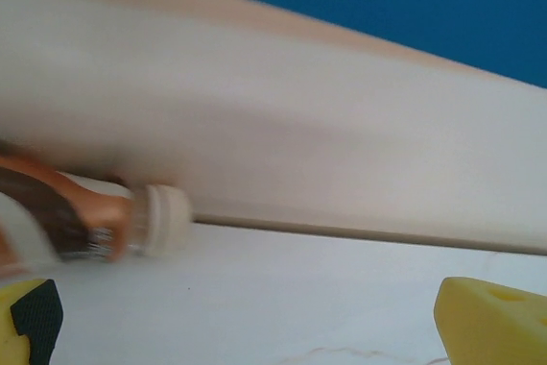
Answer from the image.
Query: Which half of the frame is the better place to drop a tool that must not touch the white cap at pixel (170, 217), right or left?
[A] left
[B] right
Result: [B]
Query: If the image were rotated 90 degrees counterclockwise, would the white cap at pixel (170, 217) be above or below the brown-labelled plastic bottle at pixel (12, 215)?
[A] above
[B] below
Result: [A]
